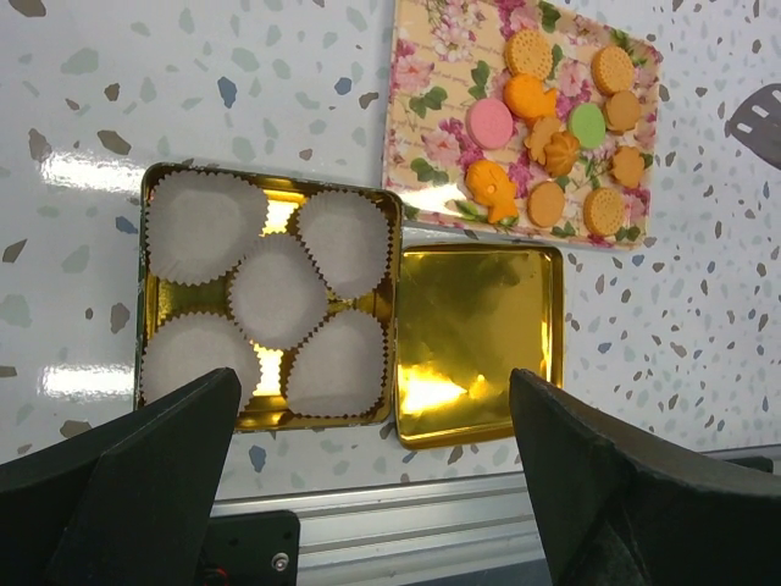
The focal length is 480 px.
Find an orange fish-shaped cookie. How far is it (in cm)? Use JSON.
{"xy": [489, 183], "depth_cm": 41.0}
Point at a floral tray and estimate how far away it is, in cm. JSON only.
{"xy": [448, 61], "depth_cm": 40.5}
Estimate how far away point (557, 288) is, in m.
0.458
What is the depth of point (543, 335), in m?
0.464
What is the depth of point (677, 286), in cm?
53.7
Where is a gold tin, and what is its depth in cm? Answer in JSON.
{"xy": [481, 305], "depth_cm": 43.4}
